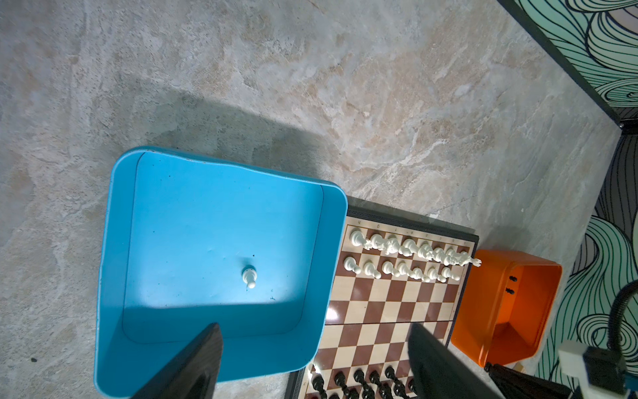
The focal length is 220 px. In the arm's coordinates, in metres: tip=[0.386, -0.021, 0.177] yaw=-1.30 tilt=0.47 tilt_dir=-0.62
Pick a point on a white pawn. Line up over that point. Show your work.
White pawn: at (351, 266)
Going straight down, the gripper lands at: (256, 228)
Gap right in the image: about 0.106 m
Gap up in the image: about -0.049 m
Image right, in the arm's axes = (cos(yaw), sin(yaw)) = (cos(-1.30), sin(-1.30)) = (0.267, -0.964)
Image up, in the arm's axes = (-sin(yaw), cos(yaw)) = (0.964, 0.267)
Move = gap right * image right + gap up * image up = 0.106 * (0.267, -0.964) + (-0.049) * (0.964, 0.267) = (-0.019, -0.115) m
Goal = tip + move = (0.386, -0.021) + (-0.019, -0.115) = (0.367, -0.136) m
Distance to move = sqrt((-0.019)^2 + (-0.115)^2) = 0.117 m
Lined up to begin with (within 0.02 m)? 0.117 >= 0.02, so no
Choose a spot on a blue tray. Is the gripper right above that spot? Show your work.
Blue tray: at (202, 218)
Going straight down, the gripper lands at: (256, 228)
Gap right in the image: about -0.052 m
Gap up in the image: about 0.017 m
Image right, in the arm's axes = (cos(yaw), sin(yaw)) = (cos(-1.30), sin(-1.30)) = (0.267, -0.964)
Image up, in the arm's axes = (-sin(yaw), cos(yaw)) = (0.964, 0.267)
Move = gap right * image right + gap up * image up = -0.052 * (0.267, -0.964) + 0.017 * (0.964, 0.267) = (0.003, 0.055) m
Goal = tip + move = (0.386, -0.021) + (0.003, 0.055) = (0.389, 0.034) m
Distance to move = sqrt(0.003^2 + 0.055^2) = 0.055 m
Lined up (within 0.02 m)? 0.055 >= 0.02, so no
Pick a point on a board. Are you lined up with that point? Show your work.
Board: at (375, 308)
Going straight down, the gripper lands at: (256, 228)
Gap right in the image: about 0.156 m
Gap up in the image: about -0.122 m
Image right, in the arm's axes = (cos(yaw), sin(yaw)) = (cos(-1.30), sin(-1.30)) = (0.267, -0.964)
Image up, in the arm's axes = (-sin(yaw), cos(yaw)) = (0.964, 0.267)
Move = gap right * image right + gap up * image up = 0.156 * (0.267, -0.964) + (-0.122) * (0.964, 0.267) = (-0.076, -0.183) m
Goal = tip + move = (0.386, -0.021) + (-0.076, -0.183) = (0.310, -0.204) m
Distance to move = sqrt((-0.076)^2 + (-0.183)^2) = 0.198 m
Lined up (within 0.02 m)? 0.198 >= 0.02, so no
